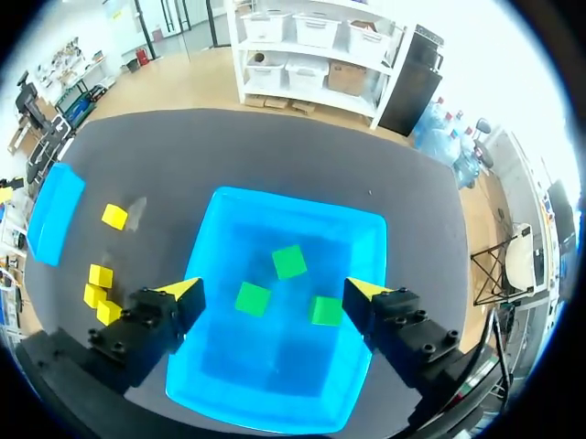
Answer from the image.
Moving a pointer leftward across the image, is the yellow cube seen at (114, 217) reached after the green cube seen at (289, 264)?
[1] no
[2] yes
[2]
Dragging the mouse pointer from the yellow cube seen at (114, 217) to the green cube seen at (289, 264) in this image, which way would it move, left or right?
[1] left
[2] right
[2]
